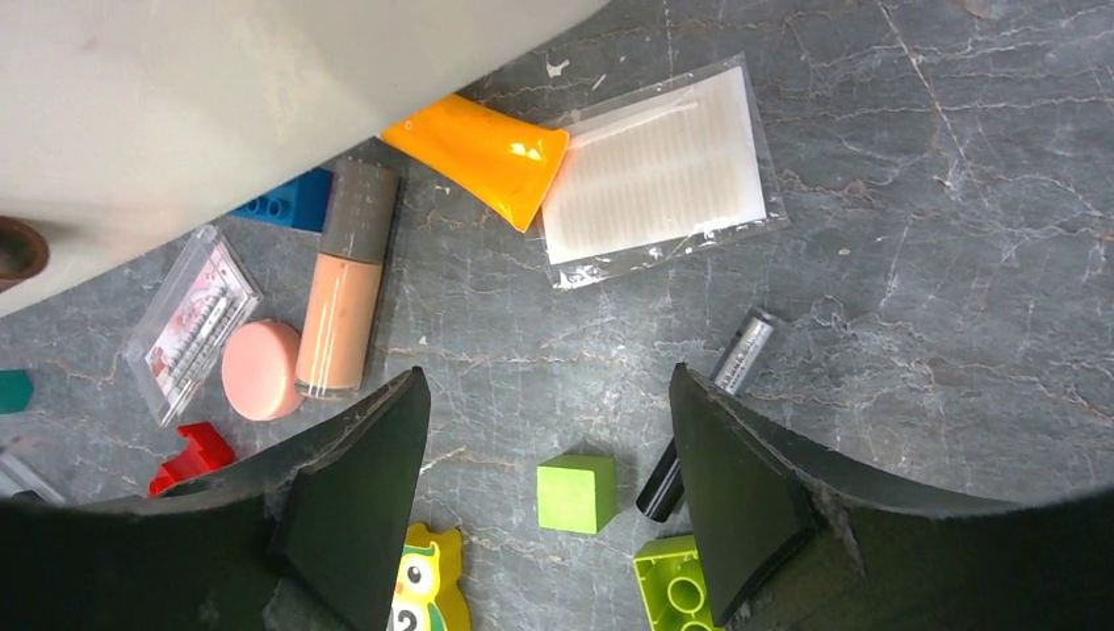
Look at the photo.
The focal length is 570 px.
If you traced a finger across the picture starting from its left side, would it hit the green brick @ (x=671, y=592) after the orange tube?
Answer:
yes
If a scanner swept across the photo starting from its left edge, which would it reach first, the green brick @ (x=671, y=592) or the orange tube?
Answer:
the orange tube
